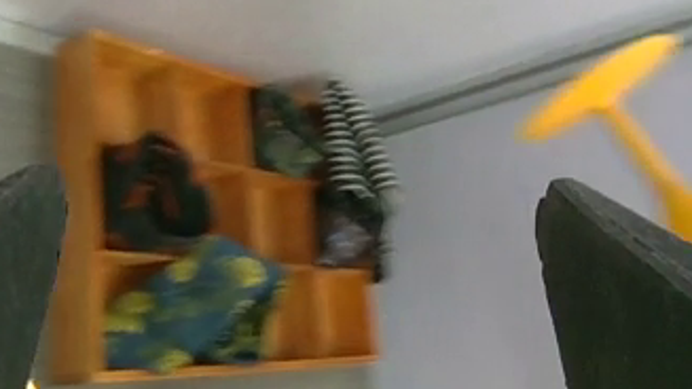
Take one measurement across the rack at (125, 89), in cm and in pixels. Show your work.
True size: about 26.4 cm
Edge pixels: (212, 68), (212, 375)
Apparent size = 375 - 68 = 307 px
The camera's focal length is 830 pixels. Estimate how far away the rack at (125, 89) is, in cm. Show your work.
Distance = focal length * true size / apparent size = 830 * 26.4 / 307 = 71.4 cm
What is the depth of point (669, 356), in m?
0.096
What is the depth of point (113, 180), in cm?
60.1
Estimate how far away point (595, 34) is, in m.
0.830
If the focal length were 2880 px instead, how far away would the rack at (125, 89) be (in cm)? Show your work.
Distance = focal length * true size / apparent size = 2880 * 26.4 / 307 = 247.7 cm
